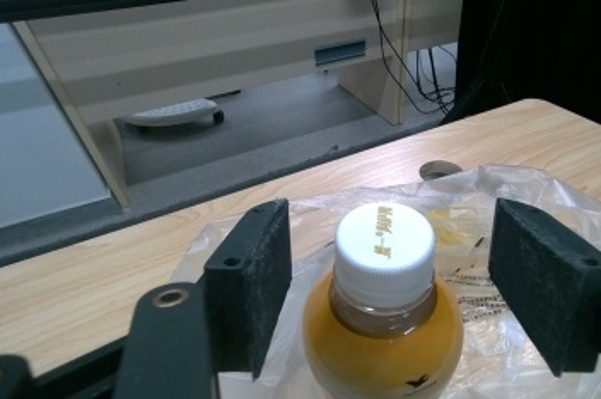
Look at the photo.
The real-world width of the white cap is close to 1 inch.
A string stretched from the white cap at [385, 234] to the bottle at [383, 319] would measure 1 inch.
